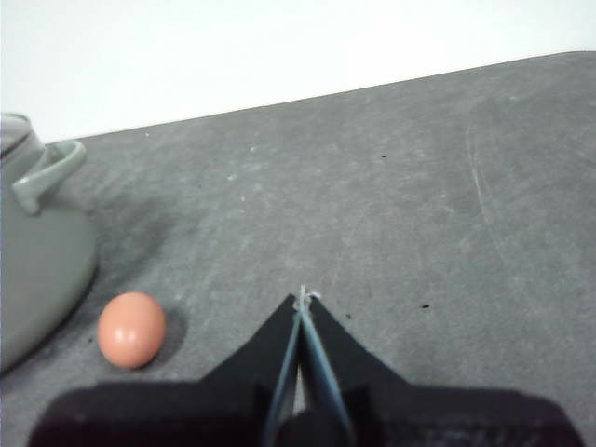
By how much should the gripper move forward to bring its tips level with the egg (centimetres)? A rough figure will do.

11 centimeters

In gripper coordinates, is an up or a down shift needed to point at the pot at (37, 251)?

Down

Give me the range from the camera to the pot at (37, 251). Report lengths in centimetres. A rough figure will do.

30 centimeters

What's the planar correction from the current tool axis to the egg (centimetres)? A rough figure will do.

11 centimeters to the left; 9 centimeters down

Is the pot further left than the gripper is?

Yes

